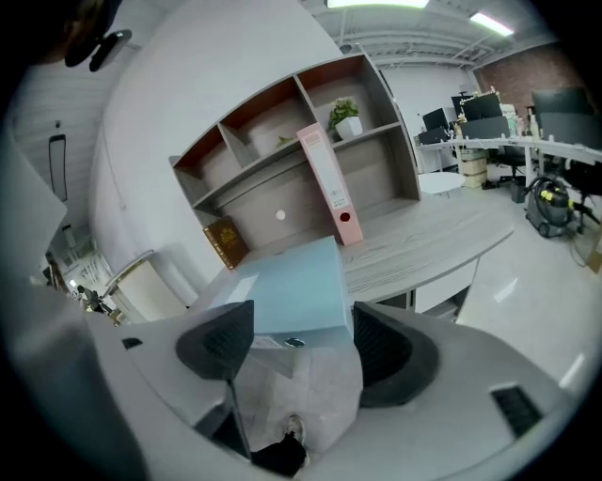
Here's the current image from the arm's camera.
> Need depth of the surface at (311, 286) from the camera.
That's 0.227 m.
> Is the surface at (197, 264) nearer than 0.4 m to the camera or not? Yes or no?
No.
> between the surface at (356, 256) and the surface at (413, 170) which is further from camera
It would be the surface at (413, 170).
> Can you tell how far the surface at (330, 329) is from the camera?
The depth is 0.148 m.
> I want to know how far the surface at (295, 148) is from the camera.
About 0.486 m.
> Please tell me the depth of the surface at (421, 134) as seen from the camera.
Roughly 2.027 m.
